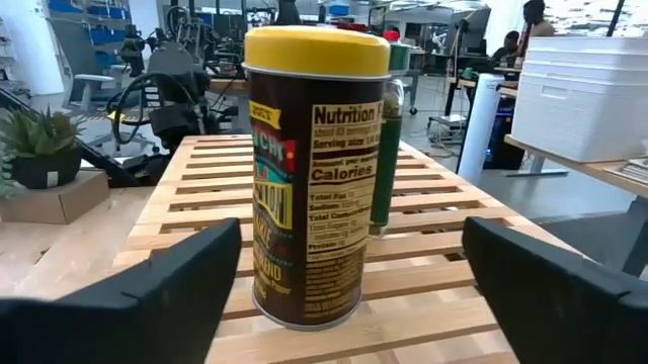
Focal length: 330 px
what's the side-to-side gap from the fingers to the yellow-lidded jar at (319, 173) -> 1.2 cm to the left
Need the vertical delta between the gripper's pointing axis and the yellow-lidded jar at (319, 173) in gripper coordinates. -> 2.2 cm up
